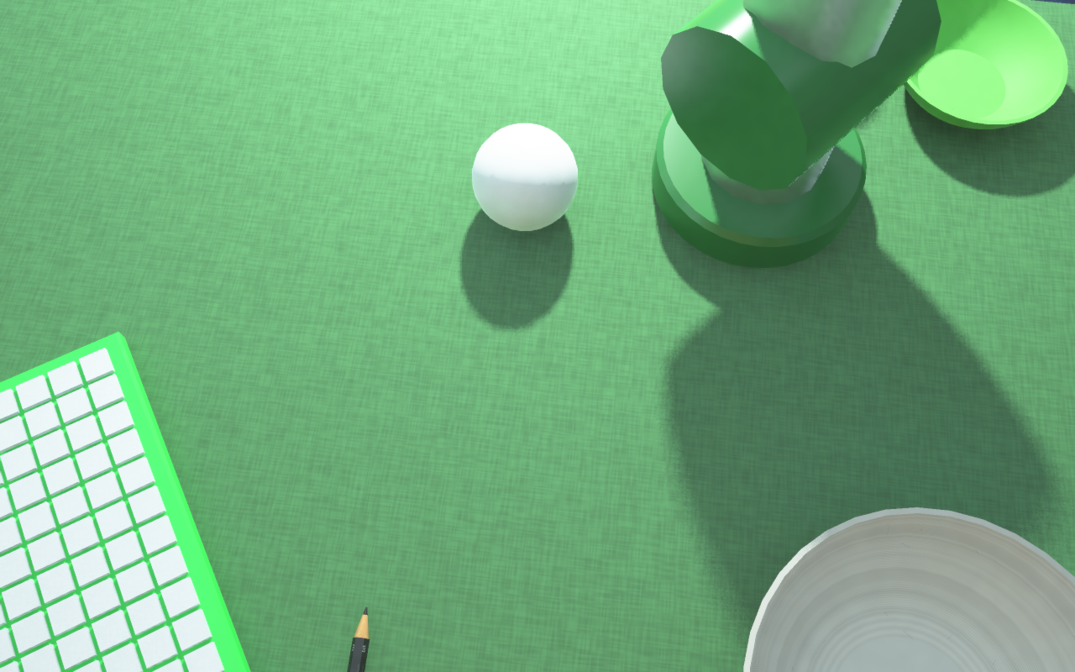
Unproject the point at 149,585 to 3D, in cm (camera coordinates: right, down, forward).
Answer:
(-20.9, 13.5, 52.6)

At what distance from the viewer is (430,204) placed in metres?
0.65

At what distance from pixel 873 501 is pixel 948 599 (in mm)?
65

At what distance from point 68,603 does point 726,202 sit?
440 millimetres

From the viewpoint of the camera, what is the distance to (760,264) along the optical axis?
0.62m

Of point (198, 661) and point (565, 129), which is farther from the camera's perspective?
point (565, 129)

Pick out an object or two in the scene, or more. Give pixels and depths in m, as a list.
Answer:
- ball [525, 176]: 0.582 m

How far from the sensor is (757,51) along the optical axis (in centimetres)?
47.7

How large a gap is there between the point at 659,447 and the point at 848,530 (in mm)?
121

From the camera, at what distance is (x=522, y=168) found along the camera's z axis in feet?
1.91

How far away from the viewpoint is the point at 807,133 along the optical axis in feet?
1.60

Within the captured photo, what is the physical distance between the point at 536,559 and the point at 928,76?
0.43 metres

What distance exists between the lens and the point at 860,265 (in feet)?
2.06

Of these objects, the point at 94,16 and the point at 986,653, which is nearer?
the point at 986,653

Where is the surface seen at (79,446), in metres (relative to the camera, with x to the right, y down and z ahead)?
(-0.262, 0.063, 0.558)

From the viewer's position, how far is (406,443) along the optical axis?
0.58m

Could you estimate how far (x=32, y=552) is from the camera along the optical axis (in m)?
0.53

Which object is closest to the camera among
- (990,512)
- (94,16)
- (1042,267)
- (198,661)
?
(198,661)
